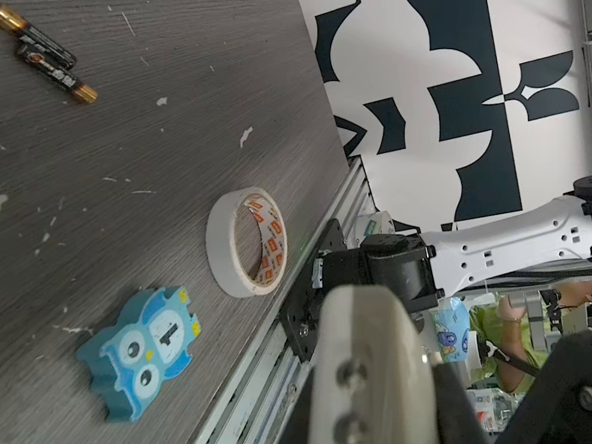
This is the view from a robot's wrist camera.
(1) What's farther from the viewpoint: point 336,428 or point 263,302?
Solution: point 263,302
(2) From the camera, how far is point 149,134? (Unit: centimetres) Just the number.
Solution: 32.3
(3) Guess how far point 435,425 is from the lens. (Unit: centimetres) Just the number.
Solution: 7.2
